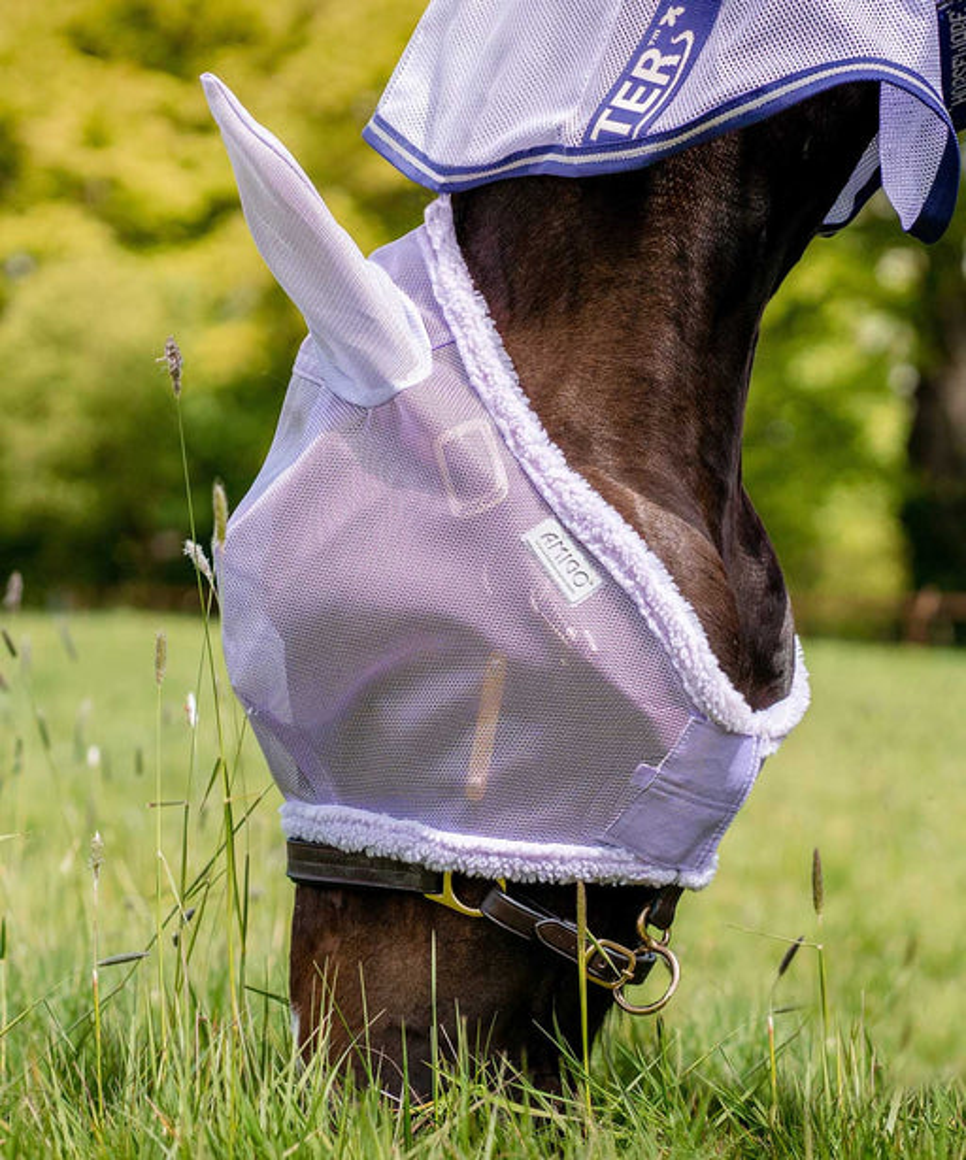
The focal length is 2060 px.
Planning a pinch grasp: is the brass metal ring at pixel (668, 991) narrower than the 0.3 ft finger gap?
Answer: yes
distance the brown pony at pixel (668, 463) and the brass metal ring at pixel (668, 991)
(Unit: feet) Leave out the unit.
Answer: 1
I want to know how far the leather halter is from the camera. (Unit: feet) Leave out the unit.
Answer: 4
